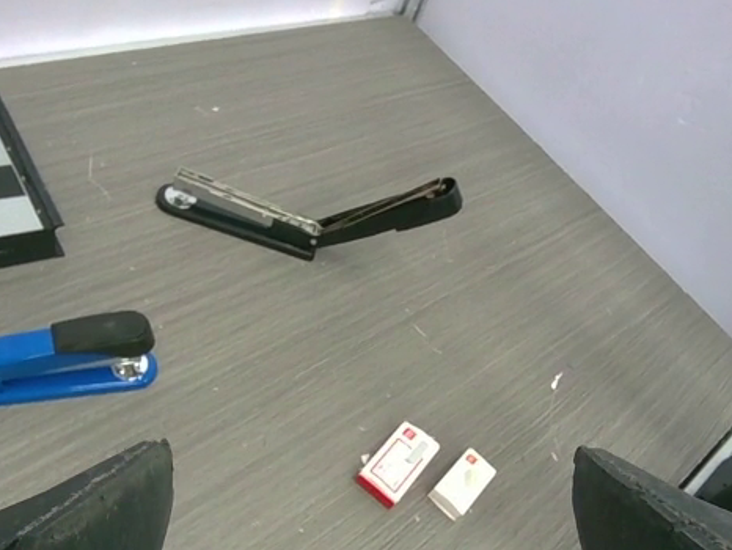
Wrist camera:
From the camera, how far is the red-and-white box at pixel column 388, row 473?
20.9 inches.

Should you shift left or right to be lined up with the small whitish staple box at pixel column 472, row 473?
Right.

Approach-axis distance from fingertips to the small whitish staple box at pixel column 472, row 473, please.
8.2 inches.

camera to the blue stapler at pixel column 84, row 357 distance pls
18.3 inches.

